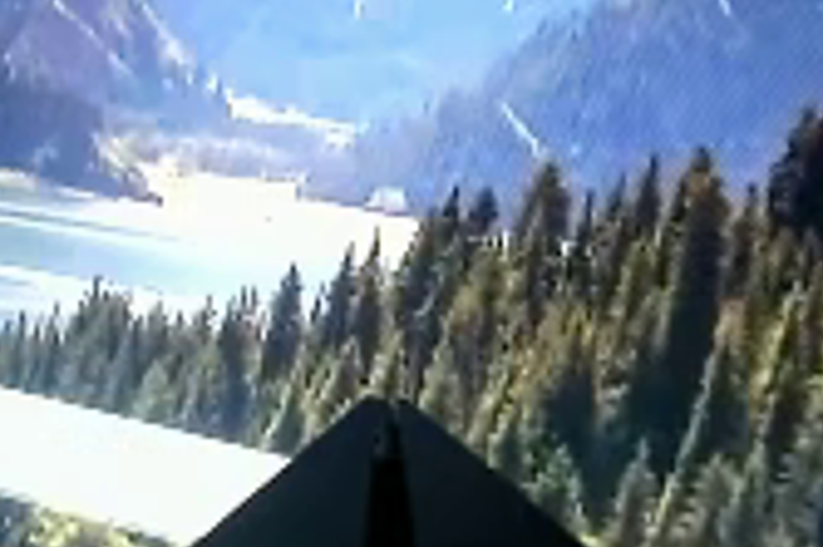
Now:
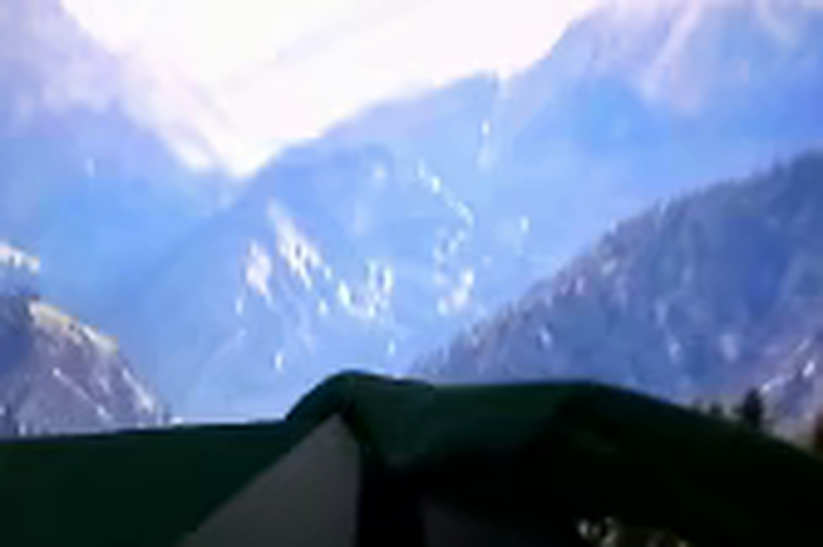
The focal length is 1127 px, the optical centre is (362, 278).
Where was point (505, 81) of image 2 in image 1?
out of view
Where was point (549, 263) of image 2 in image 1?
out of view
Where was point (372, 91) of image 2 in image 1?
out of view
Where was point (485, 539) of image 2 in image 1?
on the gripper
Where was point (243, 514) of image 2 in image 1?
on the gripper
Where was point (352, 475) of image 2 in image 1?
on the gripper
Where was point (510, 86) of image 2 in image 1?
out of view
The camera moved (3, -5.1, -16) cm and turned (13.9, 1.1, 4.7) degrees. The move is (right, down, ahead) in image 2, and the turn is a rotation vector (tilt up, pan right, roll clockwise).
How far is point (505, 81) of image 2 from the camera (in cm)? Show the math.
Same point in image 1: out of view, so can't triangulate
Depth by eye: about 65.2 cm
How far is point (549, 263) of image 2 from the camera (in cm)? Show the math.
Same point in image 1: out of view, so can't triangulate
Depth by eye: about 62.5 cm
